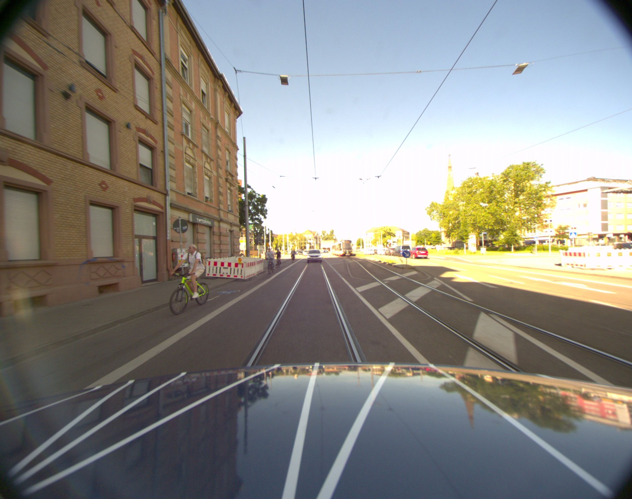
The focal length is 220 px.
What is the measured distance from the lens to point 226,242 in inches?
726

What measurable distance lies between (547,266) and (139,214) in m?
25.0

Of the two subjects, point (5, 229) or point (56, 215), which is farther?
point (56, 215)

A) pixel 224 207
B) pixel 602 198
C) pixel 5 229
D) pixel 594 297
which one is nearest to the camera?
pixel 5 229

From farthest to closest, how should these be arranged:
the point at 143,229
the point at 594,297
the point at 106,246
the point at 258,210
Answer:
the point at 258,210 → the point at 143,229 → the point at 106,246 → the point at 594,297

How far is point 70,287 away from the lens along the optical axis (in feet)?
22.7

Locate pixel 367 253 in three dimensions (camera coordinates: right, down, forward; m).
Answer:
(9.59, 0.24, 42.42)

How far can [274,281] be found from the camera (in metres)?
12.3

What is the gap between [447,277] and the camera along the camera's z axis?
38.9 ft

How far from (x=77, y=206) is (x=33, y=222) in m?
1.18

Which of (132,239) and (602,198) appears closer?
(132,239)

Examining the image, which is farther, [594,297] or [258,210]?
[258,210]

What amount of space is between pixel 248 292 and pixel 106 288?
4.92 m

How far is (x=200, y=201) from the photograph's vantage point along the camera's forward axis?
14700mm

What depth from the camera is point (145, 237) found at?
10.3 metres

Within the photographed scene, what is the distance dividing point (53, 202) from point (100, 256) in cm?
228

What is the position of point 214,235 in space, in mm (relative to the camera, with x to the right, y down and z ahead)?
(-7738, -1243, 16664)

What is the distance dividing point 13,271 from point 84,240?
2.00 meters

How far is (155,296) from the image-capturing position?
840cm

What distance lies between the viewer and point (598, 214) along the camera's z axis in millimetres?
54705

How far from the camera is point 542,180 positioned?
4406 centimetres

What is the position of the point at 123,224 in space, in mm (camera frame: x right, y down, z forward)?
(-7741, -1116, 8895)

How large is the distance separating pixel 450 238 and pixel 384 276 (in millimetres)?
74788
